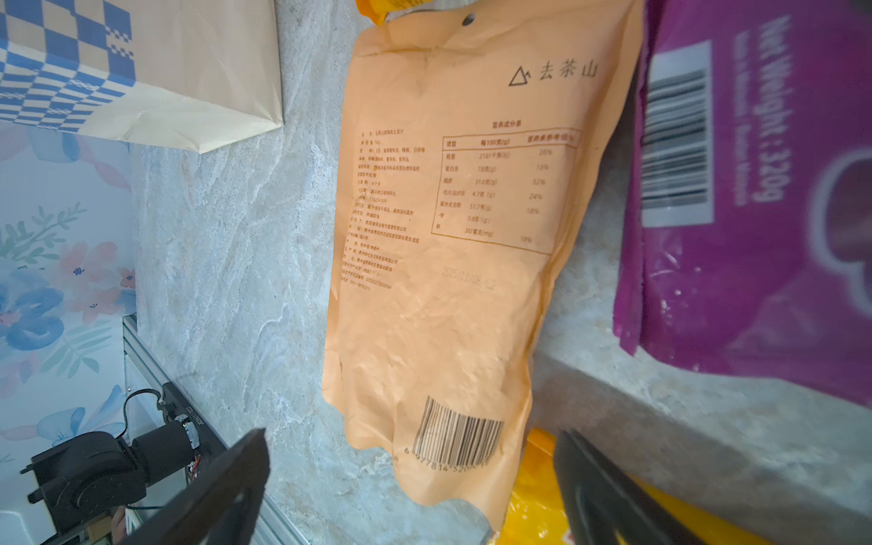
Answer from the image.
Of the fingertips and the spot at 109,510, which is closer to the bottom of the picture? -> the spot at 109,510
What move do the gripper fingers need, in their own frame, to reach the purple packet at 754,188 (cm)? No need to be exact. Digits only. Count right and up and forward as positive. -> 9, 7, 2
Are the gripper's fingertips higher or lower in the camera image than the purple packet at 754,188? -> lower
